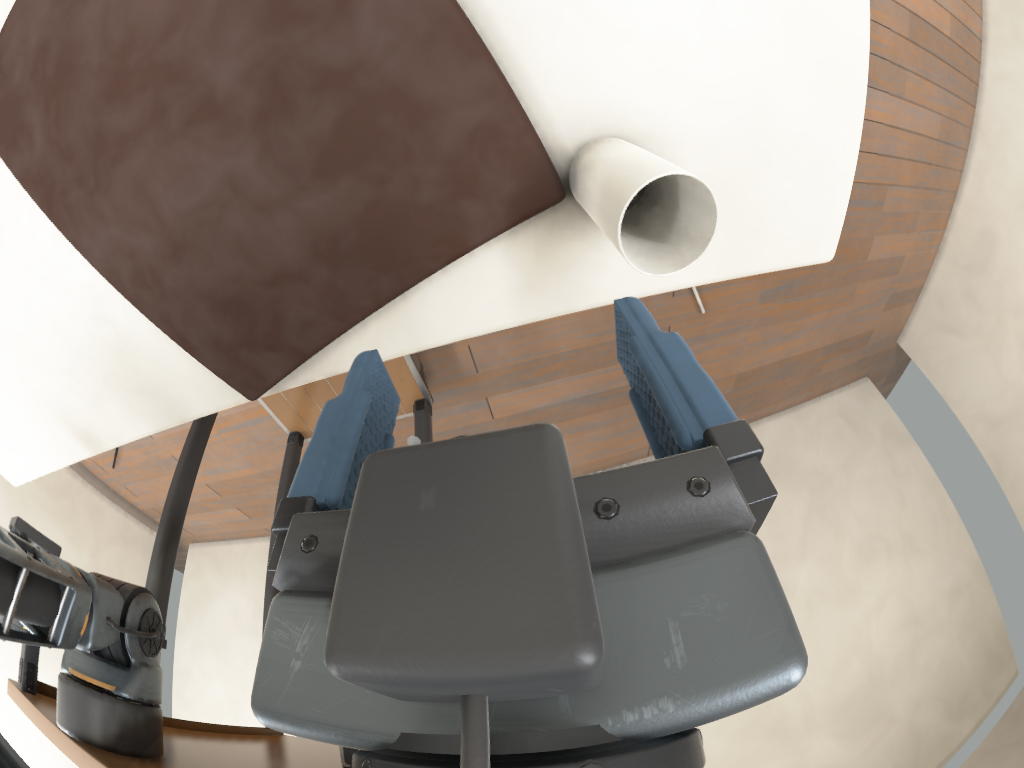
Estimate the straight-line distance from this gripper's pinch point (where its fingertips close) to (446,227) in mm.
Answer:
151

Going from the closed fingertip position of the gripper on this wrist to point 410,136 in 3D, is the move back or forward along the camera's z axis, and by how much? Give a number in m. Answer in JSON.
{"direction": "forward", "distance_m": 0.054}

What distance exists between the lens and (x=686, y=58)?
202mm

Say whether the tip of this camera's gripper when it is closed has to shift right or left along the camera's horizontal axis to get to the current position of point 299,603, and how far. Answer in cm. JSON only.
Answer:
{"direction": "left", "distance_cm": 3.5}

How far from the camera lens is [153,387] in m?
0.319

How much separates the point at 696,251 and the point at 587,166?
9.2 cm

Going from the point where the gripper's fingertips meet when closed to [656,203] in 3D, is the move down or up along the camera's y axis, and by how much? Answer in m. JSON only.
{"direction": "up", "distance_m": 0.122}

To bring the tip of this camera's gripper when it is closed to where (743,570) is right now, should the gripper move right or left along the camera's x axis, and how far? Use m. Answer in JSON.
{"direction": "right", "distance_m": 0.042}

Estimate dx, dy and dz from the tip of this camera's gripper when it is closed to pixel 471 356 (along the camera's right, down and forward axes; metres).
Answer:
(-0.137, -0.083, 1.217)

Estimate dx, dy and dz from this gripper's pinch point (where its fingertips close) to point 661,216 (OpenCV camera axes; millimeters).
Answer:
(113, -108, 97)

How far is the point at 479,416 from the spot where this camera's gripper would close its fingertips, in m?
1.469

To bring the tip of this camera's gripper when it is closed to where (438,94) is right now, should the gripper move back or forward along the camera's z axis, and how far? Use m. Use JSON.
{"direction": "forward", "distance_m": 0.038}

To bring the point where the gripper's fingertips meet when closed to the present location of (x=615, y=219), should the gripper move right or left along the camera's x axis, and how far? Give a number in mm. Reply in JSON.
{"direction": "right", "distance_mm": 62}

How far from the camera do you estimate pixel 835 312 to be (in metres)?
1.549

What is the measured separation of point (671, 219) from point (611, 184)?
67mm

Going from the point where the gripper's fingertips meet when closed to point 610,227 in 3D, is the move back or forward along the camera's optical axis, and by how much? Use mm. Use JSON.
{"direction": "forward", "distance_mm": 52}

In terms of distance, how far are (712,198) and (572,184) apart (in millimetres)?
108

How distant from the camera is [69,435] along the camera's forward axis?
0.327m

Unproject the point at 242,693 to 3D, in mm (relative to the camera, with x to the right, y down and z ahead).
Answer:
(-1572, 1806, 1411)

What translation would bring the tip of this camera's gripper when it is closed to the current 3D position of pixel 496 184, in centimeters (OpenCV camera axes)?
(-0.6, -12.4, 8.9)
